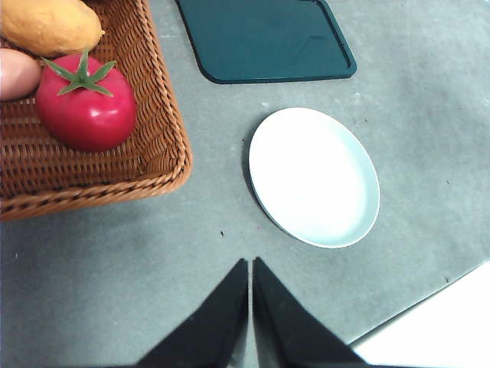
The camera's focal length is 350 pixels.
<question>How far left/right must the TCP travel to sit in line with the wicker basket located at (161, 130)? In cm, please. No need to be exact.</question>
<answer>left: 9</answer>
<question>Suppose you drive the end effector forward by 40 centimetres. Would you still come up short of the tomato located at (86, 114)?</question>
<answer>No</answer>
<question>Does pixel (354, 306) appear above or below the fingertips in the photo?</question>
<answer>Below</answer>
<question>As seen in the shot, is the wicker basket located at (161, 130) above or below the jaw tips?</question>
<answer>Above</answer>
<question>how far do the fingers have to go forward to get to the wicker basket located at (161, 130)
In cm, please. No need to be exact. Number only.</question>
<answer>22</answer>
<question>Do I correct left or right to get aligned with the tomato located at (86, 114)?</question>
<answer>left</answer>
